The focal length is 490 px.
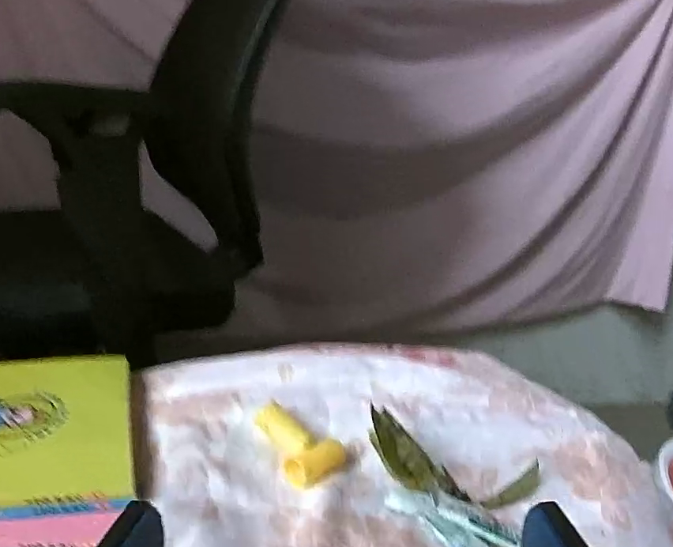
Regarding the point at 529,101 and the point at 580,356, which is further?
the point at 580,356

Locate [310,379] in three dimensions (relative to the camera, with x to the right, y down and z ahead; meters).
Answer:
(-0.015, 0.062, 0.282)

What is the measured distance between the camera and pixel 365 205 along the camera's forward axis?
1017mm

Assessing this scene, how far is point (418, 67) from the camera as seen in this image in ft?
3.169

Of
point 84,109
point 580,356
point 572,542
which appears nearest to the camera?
point 572,542

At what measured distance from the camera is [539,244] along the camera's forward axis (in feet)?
3.767

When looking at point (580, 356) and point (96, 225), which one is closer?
point (96, 225)

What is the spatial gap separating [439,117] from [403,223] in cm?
24.9

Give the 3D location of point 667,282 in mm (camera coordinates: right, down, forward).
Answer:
(966, -23, 1191)

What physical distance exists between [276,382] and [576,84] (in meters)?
1.144

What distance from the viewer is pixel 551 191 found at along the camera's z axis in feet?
3.622

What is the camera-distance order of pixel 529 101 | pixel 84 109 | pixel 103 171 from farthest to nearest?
1. pixel 529 101
2. pixel 103 171
3. pixel 84 109

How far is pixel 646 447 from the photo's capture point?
1.284 metres

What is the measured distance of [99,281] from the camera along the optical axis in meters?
0.392

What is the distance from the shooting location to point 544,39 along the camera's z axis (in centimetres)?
101.1

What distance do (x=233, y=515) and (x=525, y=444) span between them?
0.609 feet

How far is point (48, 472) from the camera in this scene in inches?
6.92

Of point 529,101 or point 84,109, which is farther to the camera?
point 529,101

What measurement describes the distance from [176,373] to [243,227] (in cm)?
37.1

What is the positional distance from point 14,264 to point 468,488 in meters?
0.520

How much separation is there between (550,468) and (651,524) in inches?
2.93

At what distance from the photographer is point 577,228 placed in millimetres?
1163

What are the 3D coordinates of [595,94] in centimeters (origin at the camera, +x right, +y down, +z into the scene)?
(65.6, -49.8, 107.7)
